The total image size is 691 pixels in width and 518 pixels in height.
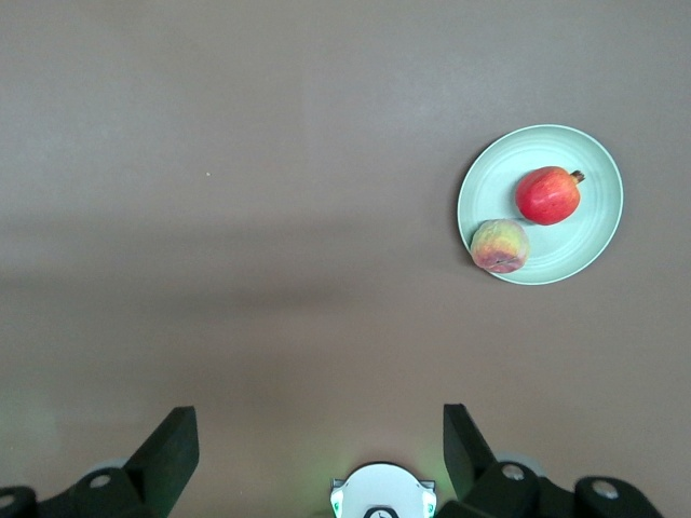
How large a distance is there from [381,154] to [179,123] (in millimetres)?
302

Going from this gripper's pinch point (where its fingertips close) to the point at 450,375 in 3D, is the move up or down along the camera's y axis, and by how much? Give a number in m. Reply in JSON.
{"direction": "down", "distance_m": 0.127}

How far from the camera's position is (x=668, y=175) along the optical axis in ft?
1.878

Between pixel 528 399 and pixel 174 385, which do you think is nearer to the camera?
pixel 528 399

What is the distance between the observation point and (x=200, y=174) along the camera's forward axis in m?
0.632

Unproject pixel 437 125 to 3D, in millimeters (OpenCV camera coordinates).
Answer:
(126, -189, 584)

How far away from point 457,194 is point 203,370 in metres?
0.511

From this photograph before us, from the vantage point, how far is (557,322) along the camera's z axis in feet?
2.102

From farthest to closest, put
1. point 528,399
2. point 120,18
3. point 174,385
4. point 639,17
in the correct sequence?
point 174,385
point 528,399
point 120,18
point 639,17

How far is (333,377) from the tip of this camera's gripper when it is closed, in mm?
553

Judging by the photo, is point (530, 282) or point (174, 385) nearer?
point (530, 282)

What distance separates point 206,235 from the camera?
65.6cm

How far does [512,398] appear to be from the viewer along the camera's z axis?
68.0 centimetres

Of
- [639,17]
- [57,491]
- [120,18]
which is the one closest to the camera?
[639,17]

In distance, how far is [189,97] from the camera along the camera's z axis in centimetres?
60.5

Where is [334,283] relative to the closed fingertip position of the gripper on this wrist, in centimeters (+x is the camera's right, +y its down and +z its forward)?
(-1.1, -2.4, 49.4)

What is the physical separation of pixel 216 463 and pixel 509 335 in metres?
0.570

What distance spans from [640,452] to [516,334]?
0.301 metres

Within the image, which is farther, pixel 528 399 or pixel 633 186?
pixel 528 399

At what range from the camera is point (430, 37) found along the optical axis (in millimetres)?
556

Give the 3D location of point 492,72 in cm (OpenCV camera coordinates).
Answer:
(19.5, -25.4, 56.0)

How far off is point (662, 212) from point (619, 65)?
0.696 ft

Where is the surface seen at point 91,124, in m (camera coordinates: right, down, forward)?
(-0.390, -0.207, 0.628)

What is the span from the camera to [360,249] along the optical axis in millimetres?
640

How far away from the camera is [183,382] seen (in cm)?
72.9

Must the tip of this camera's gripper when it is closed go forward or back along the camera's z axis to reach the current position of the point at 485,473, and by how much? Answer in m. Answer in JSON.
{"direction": "back", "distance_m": 0.056}

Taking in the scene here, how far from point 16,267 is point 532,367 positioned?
2.855 feet
